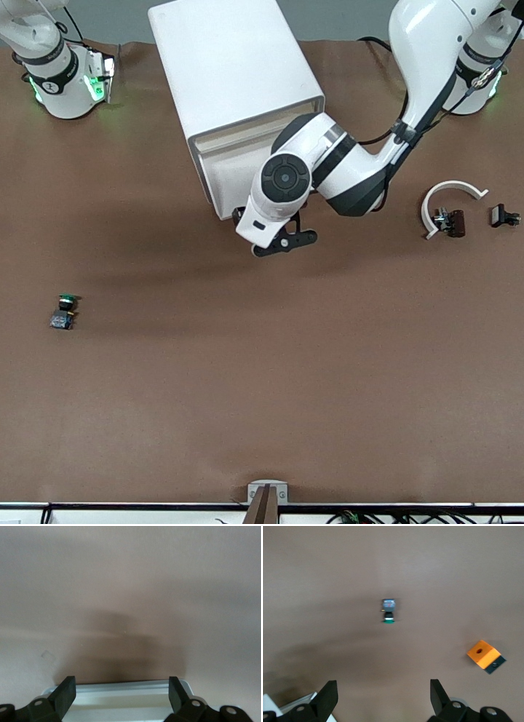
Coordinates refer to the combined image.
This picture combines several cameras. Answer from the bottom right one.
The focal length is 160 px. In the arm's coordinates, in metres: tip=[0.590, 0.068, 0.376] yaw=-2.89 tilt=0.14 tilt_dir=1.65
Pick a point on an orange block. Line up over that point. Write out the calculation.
Orange block: pixel (485, 656)
Where the gripper would land: (392, 615)
Gap right in the picture ≈ 0.293 m
Gap up in the picture ≈ -0.124 m
Picture right, in the arm's axes = (cos(yaw), sin(yaw)) = (cos(-2.89), sin(-2.89)) = (-0.969, -0.249)
Picture up, in the arm's axes = (-sin(yaw), cos(yaw)) = (0.249, -0.969)
Move = gap right * picture right + gap up * picture up = 0.293 * (-0.969, -0.249) + (-0.124) * (0.249, -0.969) = (-0.315, 0.047) m
Goal = tip + move = (0.590, 0.068) + (-0.315, 0.047) = (0.275, 0.115) m
Distance to move = sqrt((-0.315)^2 + 0.047^2) = 0.318 m
Already lined up (within 0.02 m)? 0.318 >= 0.02, so no
